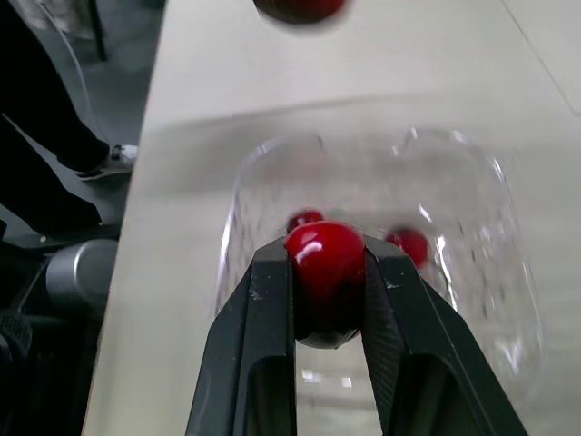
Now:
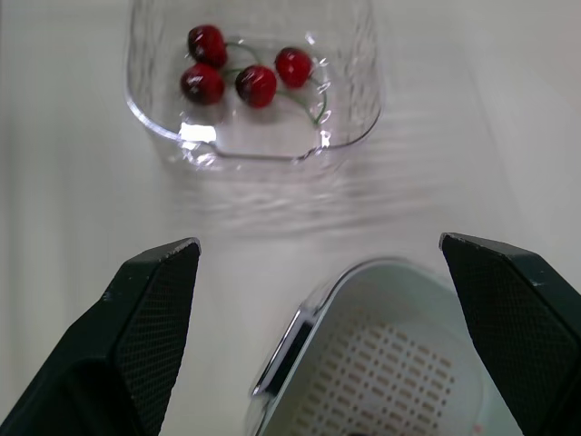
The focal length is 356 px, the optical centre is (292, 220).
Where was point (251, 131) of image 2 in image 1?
hidden
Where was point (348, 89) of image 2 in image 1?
[478, 269]
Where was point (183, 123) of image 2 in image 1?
hidden
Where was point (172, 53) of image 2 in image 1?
[270, 234]
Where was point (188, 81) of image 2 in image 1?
hidden
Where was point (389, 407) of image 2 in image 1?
out of view
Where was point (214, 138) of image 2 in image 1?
hidden
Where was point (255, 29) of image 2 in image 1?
[359, 202]
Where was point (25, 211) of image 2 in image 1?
[102, 425]
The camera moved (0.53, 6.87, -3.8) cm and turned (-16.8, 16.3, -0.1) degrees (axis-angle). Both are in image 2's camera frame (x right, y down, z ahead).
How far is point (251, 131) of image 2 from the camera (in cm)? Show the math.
Same point in image 1: hidden, so can't triangulate
Depth ≈ 27.7 cm
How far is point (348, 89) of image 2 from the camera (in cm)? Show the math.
Same point in image 1: (478, 269)
Lens distortion: small
Corrected for the turn = (478, 269) rotated by (16.8, -16.3, 0.1) degrees = (363, 164)
Parallax in y = 164 − 89 = 75 px
Pixels from centre = 164 − 220 = -56 px
Depth = (focal length × move down − pixels from centre × move ahead) ÷ parallax = (356 × 6.87 − (-56) × (-3.8)) ÷ 75 = (2445.72 − 212.8) ÷ 75 = 2232.92 ÷ 75 = 29.8 cm
